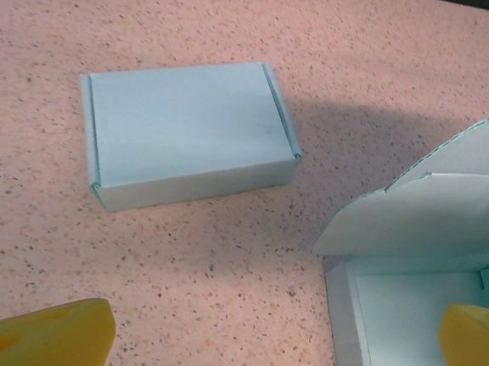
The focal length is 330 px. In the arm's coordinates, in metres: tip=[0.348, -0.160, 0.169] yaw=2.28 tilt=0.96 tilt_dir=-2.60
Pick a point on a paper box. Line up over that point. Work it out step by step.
Paper box: at (185, 134)
Where the gripper would land: (225, 346)
Error right in the picture: about -0.044 m
Error up in the picture: about 0.143 m
Picture right, in the arm's axes = (cos(yaw), sin(yaw)) = (cos(2.28), sin(2.28)) = (-0.651, 0.759)
Picture up, in the arm's axes = (-sin(yaw), cos(yaw)) = (-0.759, -0.651)
Move = error right * picture right + error up * picture up = -0.044 * (-0.651, 0.759) + 0.143 * (-0.759, -0.651) = (-0.080, -0.126) m
Target = tip + move = (0.348, -0.160) + (-0.080, -0.126) = (0.268, -0.286) m
Length of the move = sqrt((-0.080)^2 + (-0.126)^2) = 0.149 m
Lined up before moving (within 0.02 m)? 0.149 >= 0.02, so no
